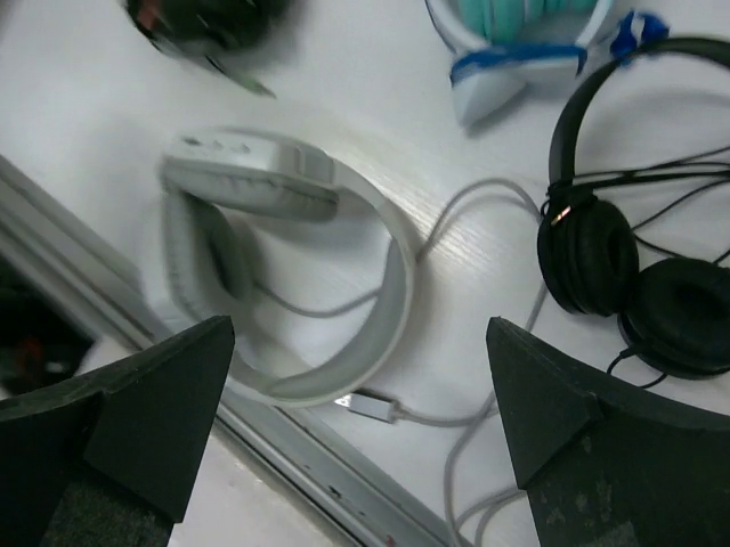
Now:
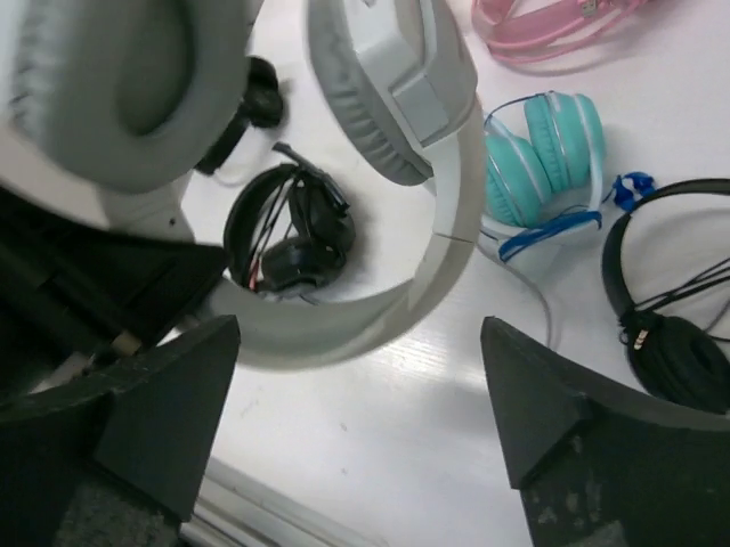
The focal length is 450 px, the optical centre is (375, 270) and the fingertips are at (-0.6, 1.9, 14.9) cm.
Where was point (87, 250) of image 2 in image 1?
out of view
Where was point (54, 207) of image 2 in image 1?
out of view
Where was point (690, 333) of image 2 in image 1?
[617, 223]
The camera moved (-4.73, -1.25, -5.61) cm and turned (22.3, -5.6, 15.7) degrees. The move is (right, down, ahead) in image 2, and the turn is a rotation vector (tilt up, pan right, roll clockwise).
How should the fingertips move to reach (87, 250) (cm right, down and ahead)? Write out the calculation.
Match in image 1: out of view, so can't triangulate
Depth: about 19.8 cm
Right of the camera: about -12.9 cm
Down from the camera: about -0.9 cm
Offset = (right, down, depth) - fingertips = (-12.9, -0.9, 19.8) - (-0.6, 1.9, 14.9) = (-12.3, -2.8, 4.9) cm
Is that point where the fingertips would close? no
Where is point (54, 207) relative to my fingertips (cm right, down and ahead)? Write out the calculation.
Match in image 1: out of view, so can't triangulate
Depth: about 18.5 cm
Right of the camera: about -13.4 cm
Down from the camera: about -2.6 cm
Offset = (right, down, depth) - fingertips = (-13.4, -2.6, 18.5) - (-0.6, 1.9, 14.9) = (-12.8, -4.5, 3.6) cm
Is that point where the fingertips would close? no
